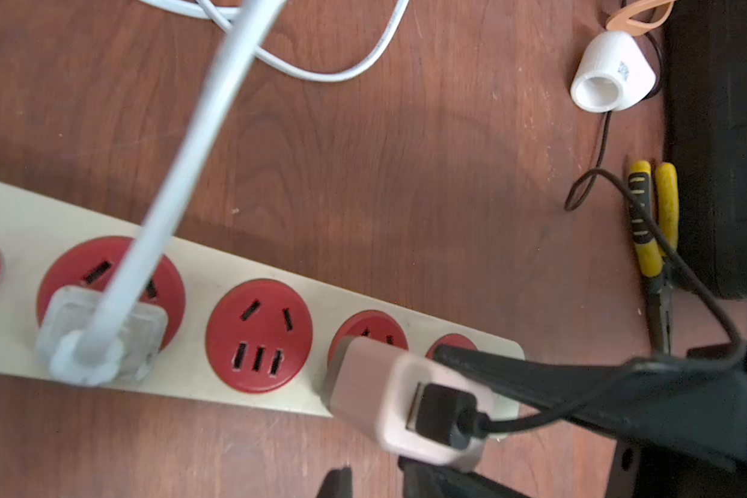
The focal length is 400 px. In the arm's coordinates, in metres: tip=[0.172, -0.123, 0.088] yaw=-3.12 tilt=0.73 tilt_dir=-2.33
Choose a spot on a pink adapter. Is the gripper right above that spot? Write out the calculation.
Pink adapter: pixel (375, 399)
Spot straight below the gripper: (302, 411)
Error right in the image ≈ 0.008 m
Error up in the image ≈ 0.012 m
Image right, in the arm's axes = (cos(yaw), sin(yaw)) = (cos(-3.12), sin(-3.12)) = (-1.000, -0.022)
Image up, in the arm's axes = (-sin(yaw), cos(yaw)) = (0.022, -1.000)
Move = error right × image right + error up × image up = 0.008 × (-1.000, -0.022) + 0.012 × (0.022, -1.000) = (-0.008, -0.012) m
Goal = tip + move = (0.172, -0.123) + (-0.008, -0.012) = (0.164, -0.135) m
Distance to move = √((-0.008)² + (-0.012)²) = 0.014 m
Lined up (within 0.02 m)? 0.014 < 0.02, so yes
